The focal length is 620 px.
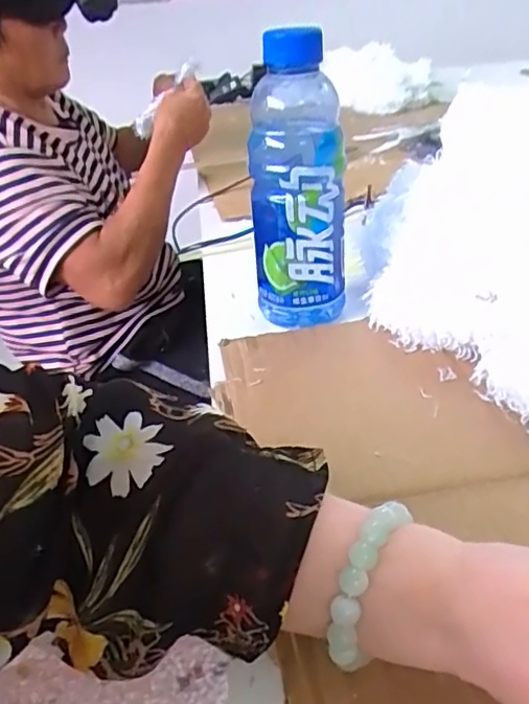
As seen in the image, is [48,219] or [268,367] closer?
[268,367]

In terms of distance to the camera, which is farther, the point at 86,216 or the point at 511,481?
the point at 86,216

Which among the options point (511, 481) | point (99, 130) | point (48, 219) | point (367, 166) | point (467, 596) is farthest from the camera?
point (99, 130)

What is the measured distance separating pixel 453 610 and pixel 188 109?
87.6 centimetres

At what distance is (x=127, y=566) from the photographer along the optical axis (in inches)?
9.36

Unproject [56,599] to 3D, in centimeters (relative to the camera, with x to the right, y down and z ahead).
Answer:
(-9.5, 11.3, 27.9)

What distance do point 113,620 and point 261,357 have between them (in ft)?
0.804

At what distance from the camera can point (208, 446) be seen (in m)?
0.256

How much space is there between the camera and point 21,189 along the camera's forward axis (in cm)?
82.1

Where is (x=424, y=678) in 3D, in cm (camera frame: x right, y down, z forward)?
(6.3, 12.8, 24.0)

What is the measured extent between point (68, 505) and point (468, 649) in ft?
0.489

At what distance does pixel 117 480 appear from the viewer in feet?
0.796

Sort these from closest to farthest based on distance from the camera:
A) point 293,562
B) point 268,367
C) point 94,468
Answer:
point 293,562, point 94,468, point 268,367

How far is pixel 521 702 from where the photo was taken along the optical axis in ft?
0.597

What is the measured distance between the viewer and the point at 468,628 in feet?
0.619

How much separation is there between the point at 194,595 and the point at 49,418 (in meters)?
0.087

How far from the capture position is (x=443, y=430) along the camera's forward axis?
37.2 cm

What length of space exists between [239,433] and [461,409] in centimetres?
18.3

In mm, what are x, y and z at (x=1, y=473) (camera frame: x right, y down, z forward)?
(-91, 42, 213)

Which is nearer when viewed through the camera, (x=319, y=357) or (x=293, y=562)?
(x=293, y=562)

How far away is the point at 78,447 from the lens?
0.242 m

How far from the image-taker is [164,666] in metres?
1.098

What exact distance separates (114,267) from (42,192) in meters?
0.140
